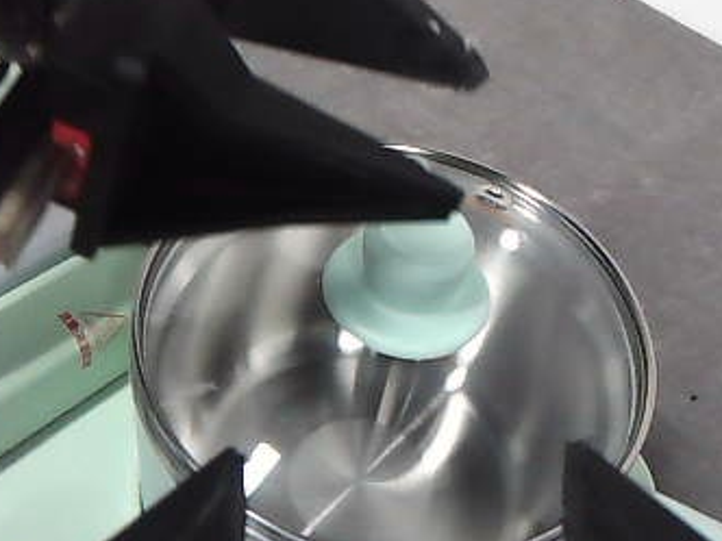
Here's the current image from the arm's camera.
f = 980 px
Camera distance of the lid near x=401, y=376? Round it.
0.35 m
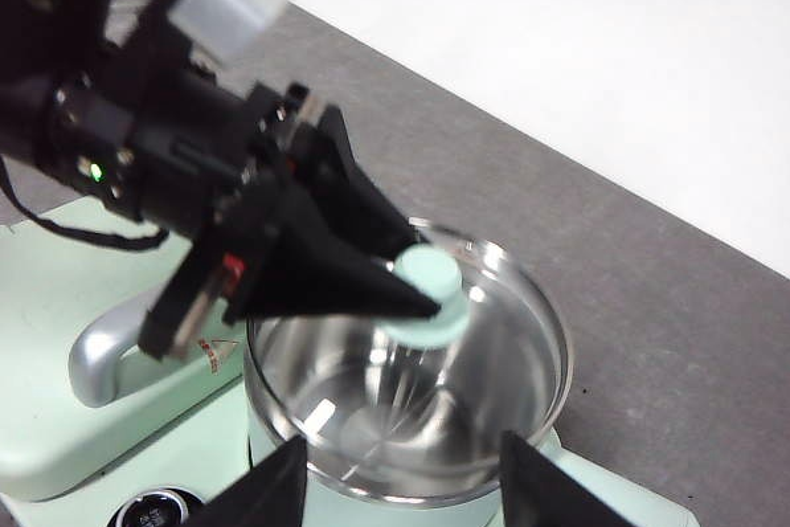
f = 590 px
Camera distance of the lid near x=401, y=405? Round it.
0.36 m
